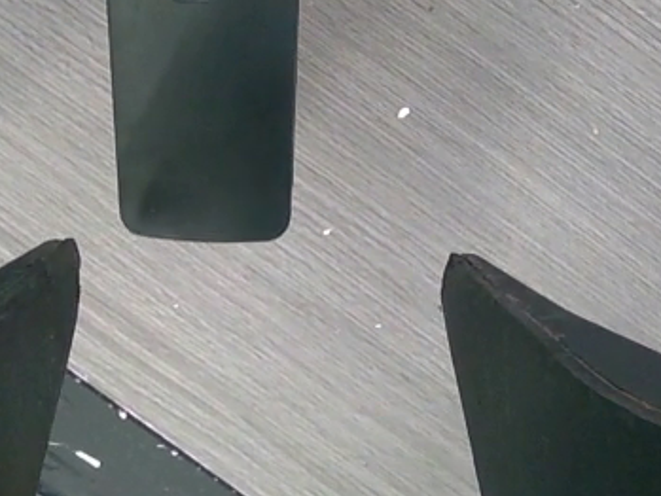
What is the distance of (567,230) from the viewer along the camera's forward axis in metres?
0.332

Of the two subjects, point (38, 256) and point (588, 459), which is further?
point (38, 256)

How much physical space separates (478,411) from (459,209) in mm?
208

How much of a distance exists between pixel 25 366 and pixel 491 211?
0.246m

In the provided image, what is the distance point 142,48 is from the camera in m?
0.141

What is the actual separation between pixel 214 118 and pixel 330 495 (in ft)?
0.851

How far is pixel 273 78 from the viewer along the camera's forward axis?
14.6 centimetres

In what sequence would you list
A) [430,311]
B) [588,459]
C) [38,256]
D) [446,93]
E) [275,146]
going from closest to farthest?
[588,459], [38,256], [275,146], [446,93], [430,311]

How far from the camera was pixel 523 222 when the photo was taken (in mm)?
331

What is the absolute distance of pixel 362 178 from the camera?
32.6cm

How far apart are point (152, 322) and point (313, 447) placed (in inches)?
3.75

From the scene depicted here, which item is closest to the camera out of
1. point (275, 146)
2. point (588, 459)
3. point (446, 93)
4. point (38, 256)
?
point (588, 459)

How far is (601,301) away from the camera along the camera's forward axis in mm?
340

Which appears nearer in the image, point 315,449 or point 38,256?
point 38,256

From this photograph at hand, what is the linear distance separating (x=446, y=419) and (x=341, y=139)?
13.8cm

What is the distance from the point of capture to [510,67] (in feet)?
1.029

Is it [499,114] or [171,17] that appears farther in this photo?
[499,114]

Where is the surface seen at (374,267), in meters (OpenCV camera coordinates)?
(0.019, 0.008, 0.336)

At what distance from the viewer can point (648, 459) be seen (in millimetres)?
74

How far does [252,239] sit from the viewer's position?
0.161 m

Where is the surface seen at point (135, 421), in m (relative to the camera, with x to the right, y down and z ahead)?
(-0.092, 0.081, 0.353)

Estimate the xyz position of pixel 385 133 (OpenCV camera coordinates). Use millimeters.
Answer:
(23, -50, 321)

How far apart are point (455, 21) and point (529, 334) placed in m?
0.232
